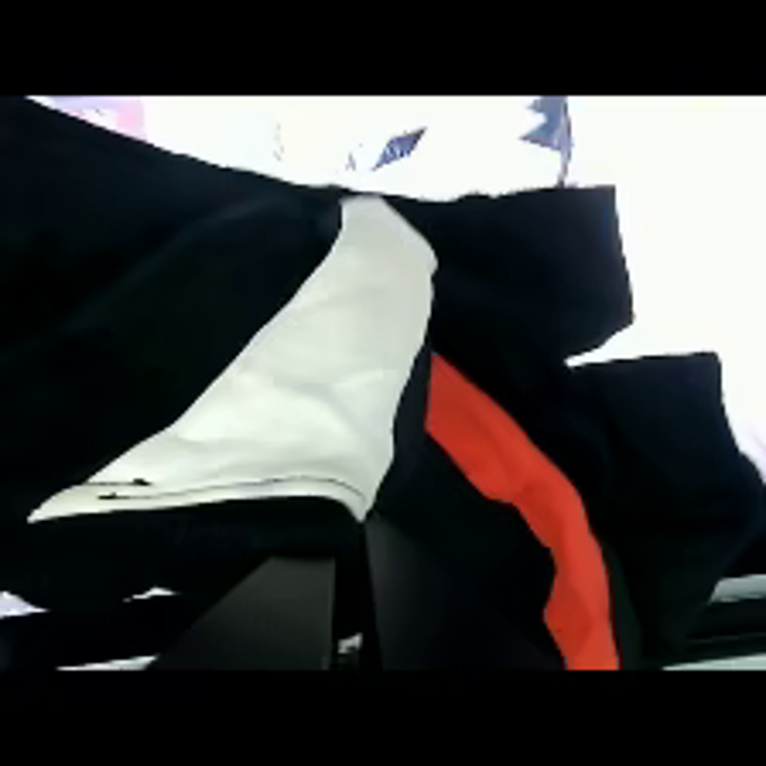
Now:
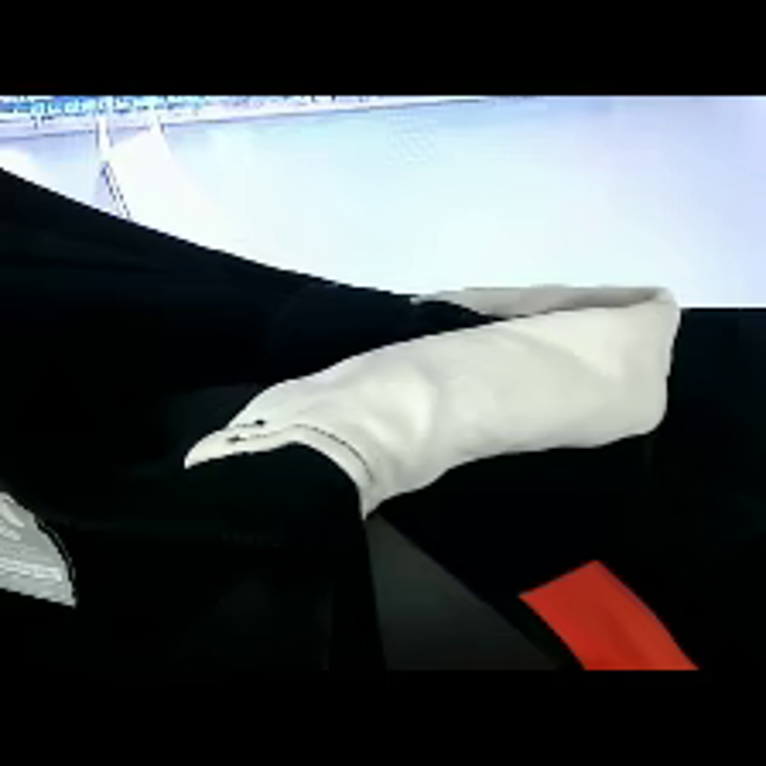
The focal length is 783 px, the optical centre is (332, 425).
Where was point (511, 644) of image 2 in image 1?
on the gripper
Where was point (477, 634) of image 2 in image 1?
on the gripper
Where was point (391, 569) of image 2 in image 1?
on the gripper
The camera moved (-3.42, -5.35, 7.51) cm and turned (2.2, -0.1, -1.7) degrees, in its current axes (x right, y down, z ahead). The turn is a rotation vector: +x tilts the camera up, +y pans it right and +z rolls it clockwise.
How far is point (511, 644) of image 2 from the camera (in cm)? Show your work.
In image 1: it moves with the camera, so can't triangulate
Depth by eye ≈ 10.6 cm
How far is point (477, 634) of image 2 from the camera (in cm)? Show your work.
In image 1: it moves with the camera, so can't triangulate
Depth by eye ≈ 10.7 cm
